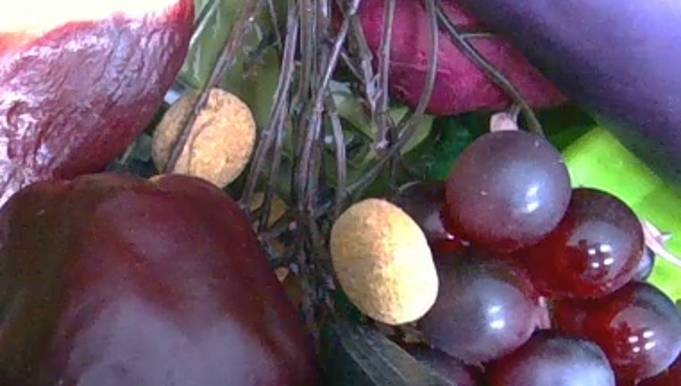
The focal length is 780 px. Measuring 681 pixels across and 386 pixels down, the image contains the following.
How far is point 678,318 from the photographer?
156mm

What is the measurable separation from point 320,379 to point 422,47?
79mm

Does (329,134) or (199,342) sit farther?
(329,134)

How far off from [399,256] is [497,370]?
0.03 metres

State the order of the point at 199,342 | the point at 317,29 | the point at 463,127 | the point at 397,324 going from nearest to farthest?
the point at 199,342 < the point at 397,324 < the point at 317,29 < the point at 463,127

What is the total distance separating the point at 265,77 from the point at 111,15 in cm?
3.6

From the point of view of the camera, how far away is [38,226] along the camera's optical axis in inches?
4.63

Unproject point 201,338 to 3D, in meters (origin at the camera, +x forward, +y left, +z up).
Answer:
(0.108, 0.020, -0.021)

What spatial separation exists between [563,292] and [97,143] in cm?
9.5

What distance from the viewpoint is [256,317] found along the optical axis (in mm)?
116

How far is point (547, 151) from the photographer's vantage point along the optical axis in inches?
5.47

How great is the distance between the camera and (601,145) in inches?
7.38

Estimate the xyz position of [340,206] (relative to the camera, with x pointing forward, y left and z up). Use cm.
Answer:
(16.8, 0.1, -0.3)

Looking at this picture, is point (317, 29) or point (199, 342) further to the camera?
point (317, 29)

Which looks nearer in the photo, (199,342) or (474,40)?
(199,342)

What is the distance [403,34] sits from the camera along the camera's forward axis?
17.1 centimetres

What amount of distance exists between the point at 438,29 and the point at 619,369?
76 mm

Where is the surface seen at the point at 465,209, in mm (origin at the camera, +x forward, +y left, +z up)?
(139, -20, -3)

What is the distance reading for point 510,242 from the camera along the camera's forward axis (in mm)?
140

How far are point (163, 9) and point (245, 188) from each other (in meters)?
0.04

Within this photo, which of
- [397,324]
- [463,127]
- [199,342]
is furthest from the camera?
[463,127]

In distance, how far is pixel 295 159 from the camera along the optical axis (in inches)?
6.68

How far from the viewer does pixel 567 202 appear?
0.460 ft
